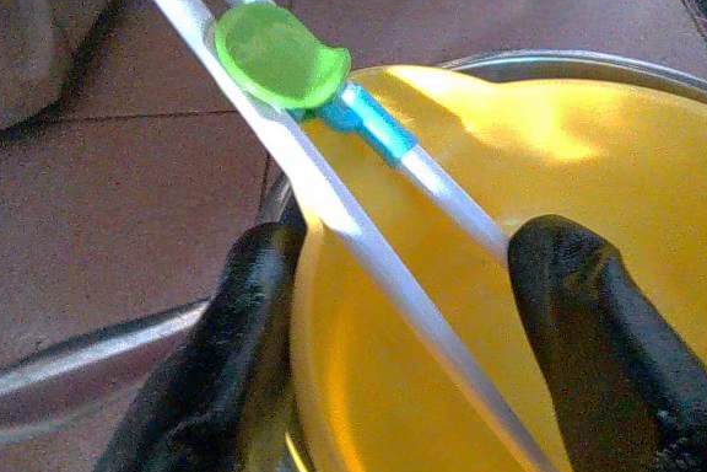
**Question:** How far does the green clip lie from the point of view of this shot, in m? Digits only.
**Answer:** 0.106

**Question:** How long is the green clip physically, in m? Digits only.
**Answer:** 0.030

